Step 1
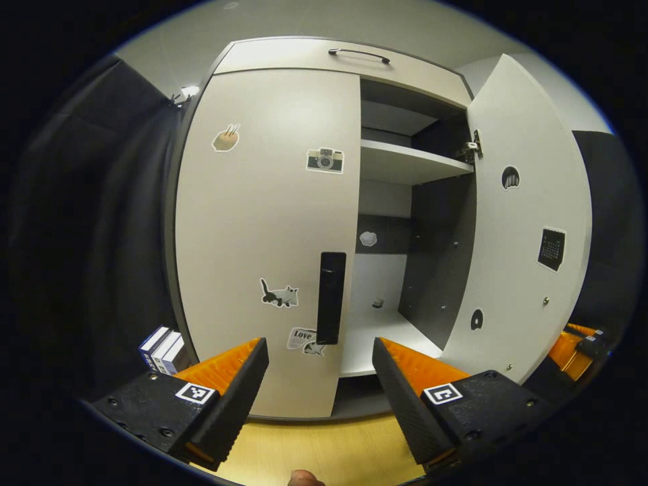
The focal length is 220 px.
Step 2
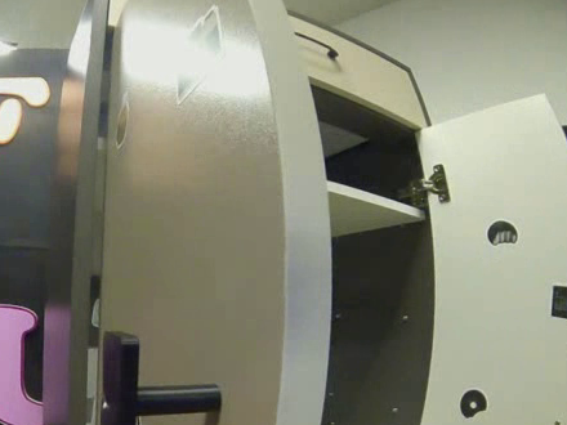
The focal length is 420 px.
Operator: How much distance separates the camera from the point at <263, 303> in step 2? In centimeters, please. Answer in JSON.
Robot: {"answer_cm": 10}
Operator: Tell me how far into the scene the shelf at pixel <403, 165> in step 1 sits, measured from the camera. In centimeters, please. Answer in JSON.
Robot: {"answer_cm": 37}
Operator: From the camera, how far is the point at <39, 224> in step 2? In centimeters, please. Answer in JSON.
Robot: {"answer_cm": 70}
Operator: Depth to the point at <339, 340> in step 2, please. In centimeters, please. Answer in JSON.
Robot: {"answer_cm": 74}
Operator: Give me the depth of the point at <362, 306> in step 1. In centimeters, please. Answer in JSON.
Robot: {"answer_cm": 67}
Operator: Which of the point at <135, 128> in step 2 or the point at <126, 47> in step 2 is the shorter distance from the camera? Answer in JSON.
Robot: {"answer": "point at <135, 128> in step 2"}
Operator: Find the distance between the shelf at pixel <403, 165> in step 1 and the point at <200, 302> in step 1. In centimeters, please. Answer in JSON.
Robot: {"answer_cm": 44}
